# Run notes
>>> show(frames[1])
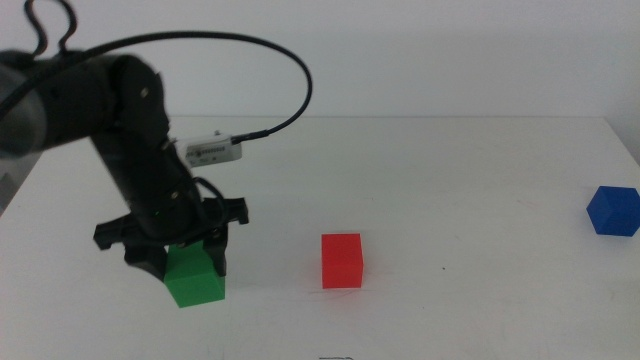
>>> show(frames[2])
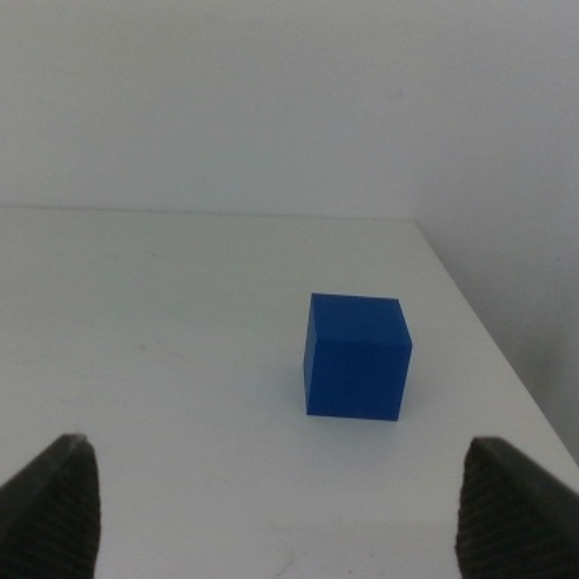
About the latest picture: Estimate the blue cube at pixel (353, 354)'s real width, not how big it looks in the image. Roughly 5 centimetres.
